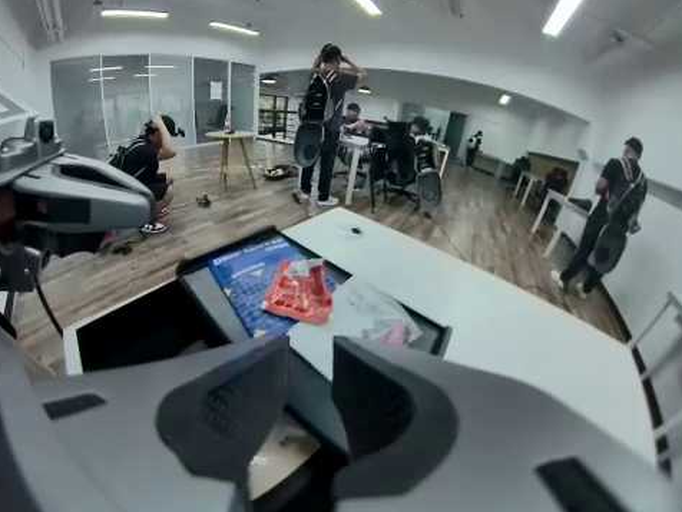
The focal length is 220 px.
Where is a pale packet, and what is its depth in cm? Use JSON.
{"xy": [371, 316], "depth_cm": 17.3}
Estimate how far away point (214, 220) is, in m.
1.943
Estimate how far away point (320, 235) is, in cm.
44.2
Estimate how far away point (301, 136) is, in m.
2.022
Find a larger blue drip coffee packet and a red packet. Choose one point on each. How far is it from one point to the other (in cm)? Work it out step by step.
Larger blue drip coffee packet: pixel (241, 276), depth ~ 20.2 cm
Red packet: pixel (300, 290), depth ~ 19.1 cm
Offset across the image ~ 5.9 cm
Depth offset = 20.2 - 19.1 = 1.1 cm
Distance = sqrt(offset across the image**2 + depth offset**2) = sqrt(5.9**2 + 1.1**2) = 6.0 cm
